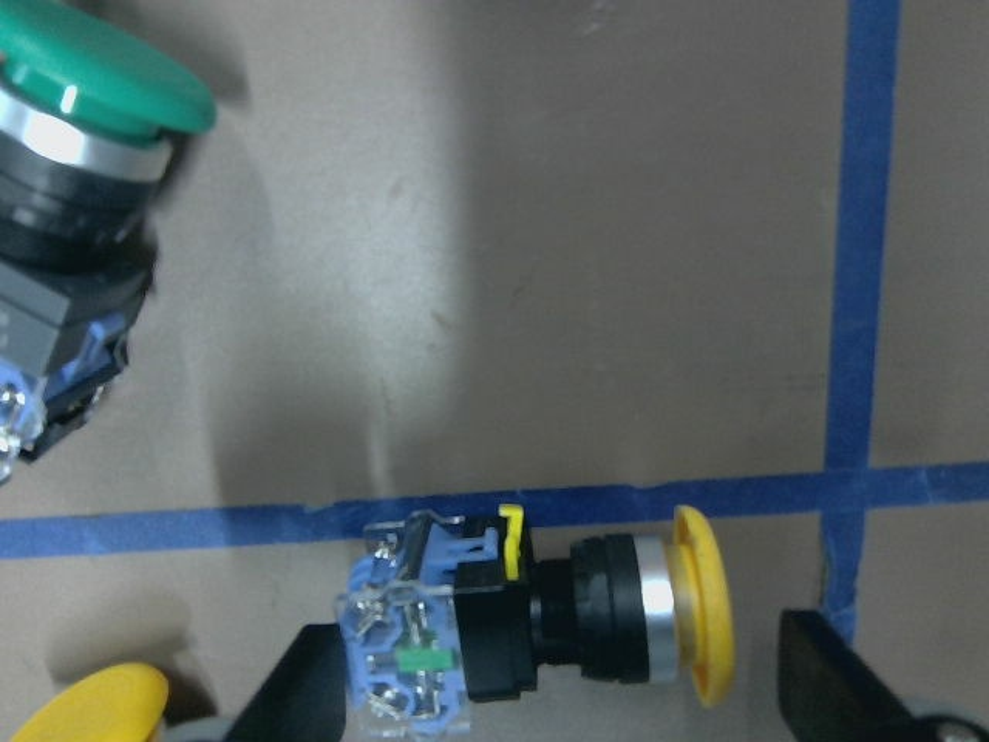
(1) Seen through the front of a slide of this image, which side holds the green button @ (76, 108), left or right?
a. right b. left
Solution: b
(2) If the gripper must move toward the green button @ (76, 108), should it shift left or right in this view?
a. left b. right
Solution: a
